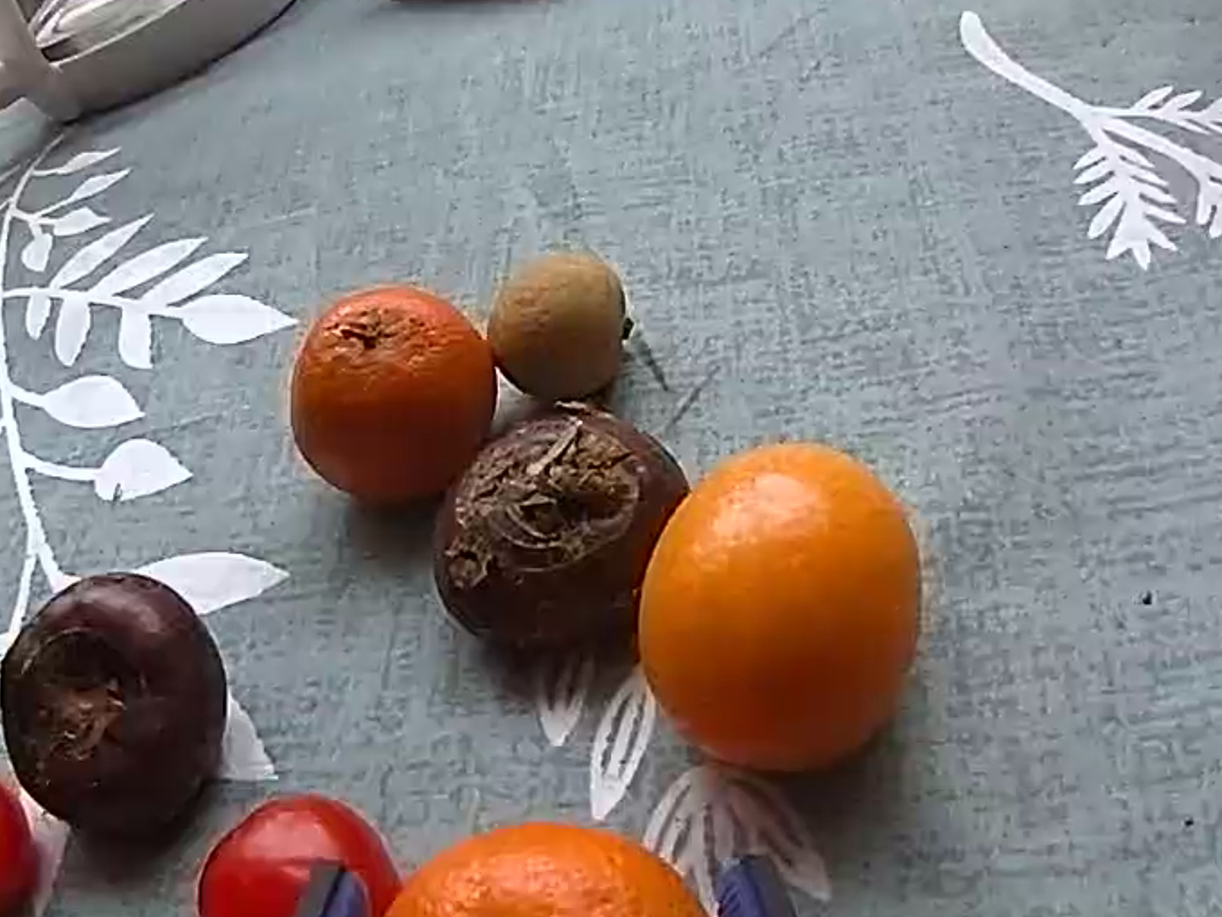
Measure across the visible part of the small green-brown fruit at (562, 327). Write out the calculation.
Real size ≈ 2.7 cm
Endpoints: (486, 334), (630, 321)
Apparent size = sqrt((630 - 486)^2 + (334 - 321)^2) = 145 px
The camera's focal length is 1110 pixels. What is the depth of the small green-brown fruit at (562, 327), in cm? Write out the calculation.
Distance from the camera = focal length * real size / apparent size = 1110 * 2.7 / 145 = 20.7 cm
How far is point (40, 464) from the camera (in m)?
0.26
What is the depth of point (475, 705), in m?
0.17
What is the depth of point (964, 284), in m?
0.20
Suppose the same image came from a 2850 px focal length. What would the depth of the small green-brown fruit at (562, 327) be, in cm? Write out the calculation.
Distance from the camera = focal length * real size / apparent size = 2850 * 2.7 / 145 = 53.1 cm
